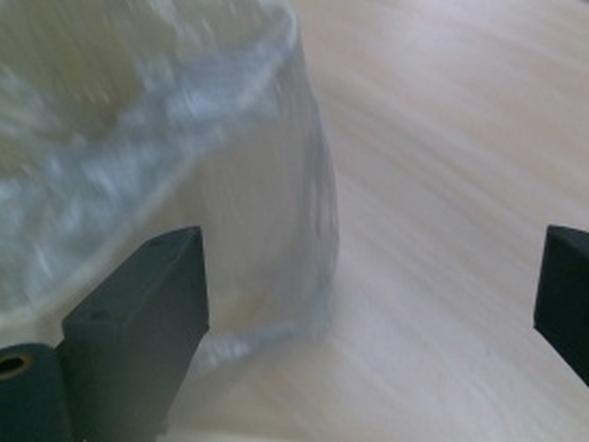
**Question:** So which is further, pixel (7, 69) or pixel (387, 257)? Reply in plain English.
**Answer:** I'd go with pixel (387, 257).

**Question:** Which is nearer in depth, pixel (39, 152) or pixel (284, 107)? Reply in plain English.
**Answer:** Pixel (284, 107) is the nearer one.

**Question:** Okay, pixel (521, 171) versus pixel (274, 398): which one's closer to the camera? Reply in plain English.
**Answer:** Pixel (274, 398), I think.

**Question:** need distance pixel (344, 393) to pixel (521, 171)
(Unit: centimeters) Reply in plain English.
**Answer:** Looks like 18.6 cm.

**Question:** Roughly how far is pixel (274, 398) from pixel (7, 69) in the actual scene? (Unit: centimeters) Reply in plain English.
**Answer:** Straight line: 20.3 cm.

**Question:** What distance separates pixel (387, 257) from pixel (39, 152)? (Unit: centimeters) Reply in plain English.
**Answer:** 19.0 cm

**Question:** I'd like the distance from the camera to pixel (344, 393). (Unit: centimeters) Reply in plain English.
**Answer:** Approximately 23.9 cm.

